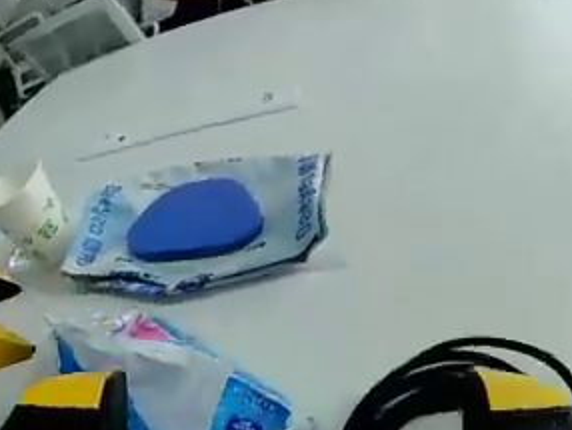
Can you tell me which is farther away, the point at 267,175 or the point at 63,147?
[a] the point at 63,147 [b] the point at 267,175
a
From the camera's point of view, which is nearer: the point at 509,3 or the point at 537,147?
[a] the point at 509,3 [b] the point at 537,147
b
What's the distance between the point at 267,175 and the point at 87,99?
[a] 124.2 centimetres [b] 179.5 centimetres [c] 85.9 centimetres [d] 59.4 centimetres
d
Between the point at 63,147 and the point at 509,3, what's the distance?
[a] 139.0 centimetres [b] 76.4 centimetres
b
